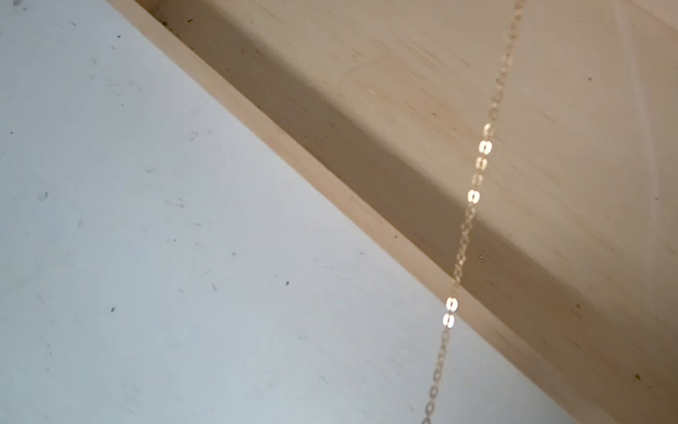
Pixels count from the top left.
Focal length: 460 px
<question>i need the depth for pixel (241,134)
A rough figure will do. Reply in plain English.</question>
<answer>The distance between the lens and pixel (241,134) is 0.21 m.</answer>
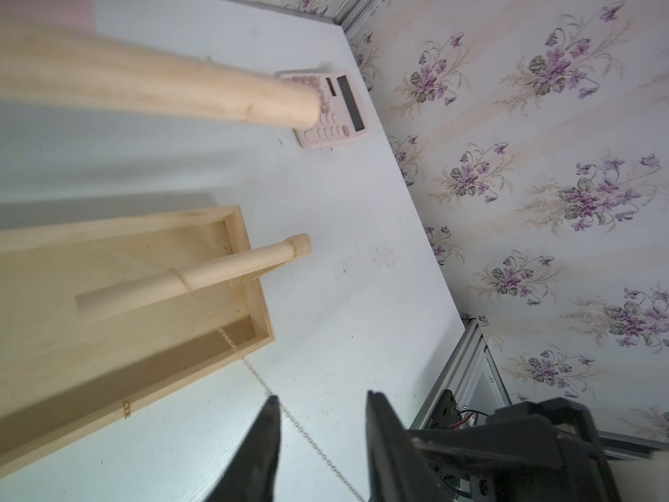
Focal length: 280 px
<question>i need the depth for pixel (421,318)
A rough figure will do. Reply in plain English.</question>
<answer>The distance between the lens and pixel (421,318) is 0.57 m.</answer>
